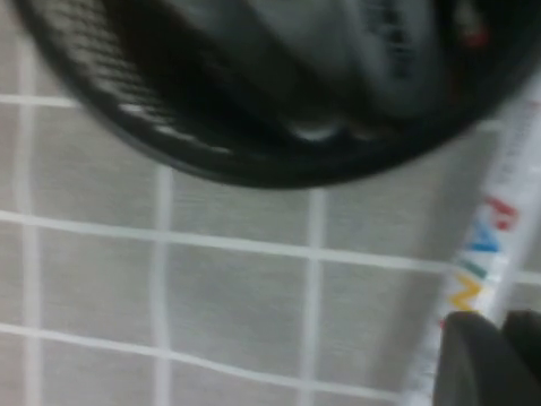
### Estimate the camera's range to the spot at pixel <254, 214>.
8.2 inches.

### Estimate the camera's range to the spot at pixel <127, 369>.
8.9 inches.

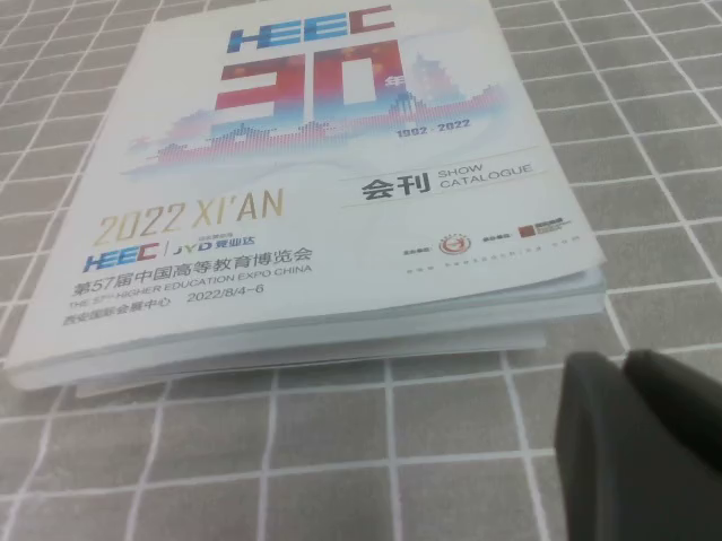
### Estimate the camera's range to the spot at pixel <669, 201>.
12.4 inches.

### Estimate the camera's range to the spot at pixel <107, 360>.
9.4 inches.

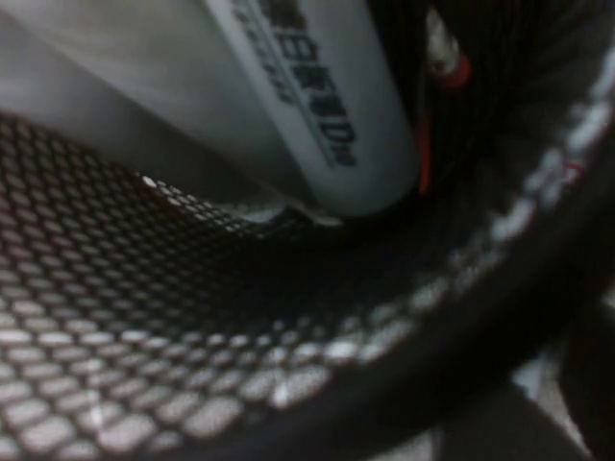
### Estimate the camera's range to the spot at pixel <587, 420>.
4.1 inches.

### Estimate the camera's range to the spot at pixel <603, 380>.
3.9 inches.

